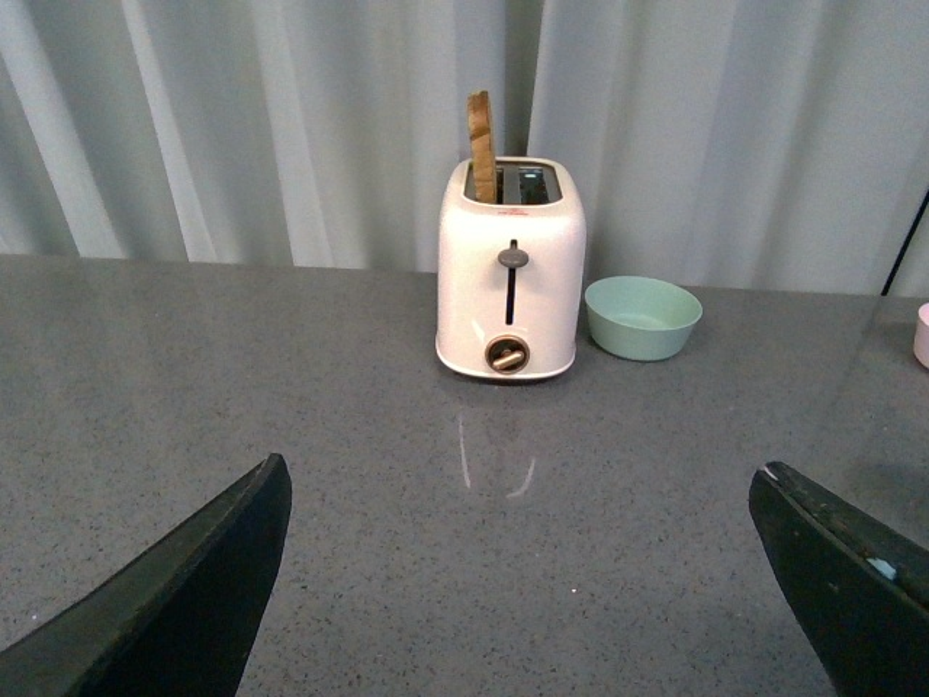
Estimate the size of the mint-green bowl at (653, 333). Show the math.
Physical size ≈ 11.3 cm
Opposite edges: (588, 318), (698, 318)
Size in pixels = 698 - 588 = 110 px
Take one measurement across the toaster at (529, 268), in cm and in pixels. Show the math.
Physical size ≈ 12.3 cm
Opposite edges: (439, 266), (583, 270)
Size in pixels = √((583 - 439)² + (270 - 266)²) = 144 px
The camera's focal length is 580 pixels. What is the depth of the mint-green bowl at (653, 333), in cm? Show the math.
Depth = focal length × physical size / size in pixels = 580 × 11.3 / 110 = 59.6 cm
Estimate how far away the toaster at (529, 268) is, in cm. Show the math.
Depth = focal length × physical size / size in pixels = 580 × 12.3 / 144 = 49.5 cm
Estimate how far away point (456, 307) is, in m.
0.511
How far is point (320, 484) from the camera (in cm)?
43.8
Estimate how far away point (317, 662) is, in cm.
32.1
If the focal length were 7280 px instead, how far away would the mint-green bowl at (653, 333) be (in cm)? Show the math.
Depth = focal length × physical size / size in pixels = 7280 × 11.3 / 110 = 747.9 cm
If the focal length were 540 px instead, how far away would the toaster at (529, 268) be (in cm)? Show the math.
Depth = focal length × physical size / size in pixels = 540 × 12.3 / 144 = 46.1 cm
